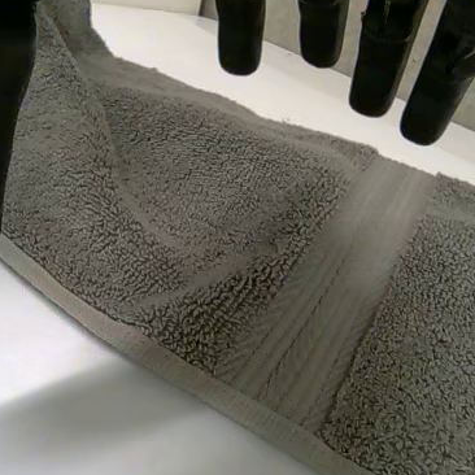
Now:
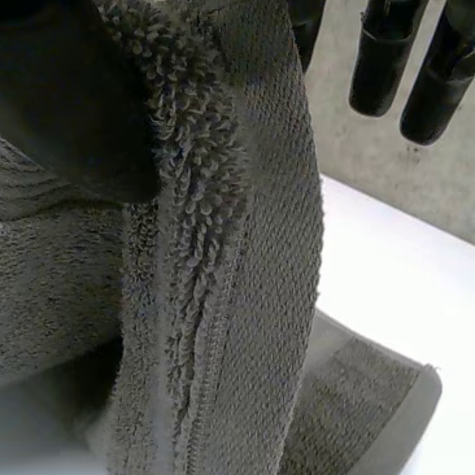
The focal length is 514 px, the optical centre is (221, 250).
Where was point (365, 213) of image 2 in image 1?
out of view
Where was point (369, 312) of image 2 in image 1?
out of view
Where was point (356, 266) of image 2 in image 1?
out of view
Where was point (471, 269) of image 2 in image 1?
out of view
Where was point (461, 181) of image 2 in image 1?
out of view
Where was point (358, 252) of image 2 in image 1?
out of view
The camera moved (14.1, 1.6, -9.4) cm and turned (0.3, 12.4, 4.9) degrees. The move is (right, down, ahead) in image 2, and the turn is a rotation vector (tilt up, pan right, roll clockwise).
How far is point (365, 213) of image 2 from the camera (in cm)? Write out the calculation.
Match in image 1: out of view, so can't triangulate
Depth ≈ 63.2 cm
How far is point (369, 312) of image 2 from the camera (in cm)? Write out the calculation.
Match in image 1: out of view, so can't triangulate
Depth ≈ 47.4 cm
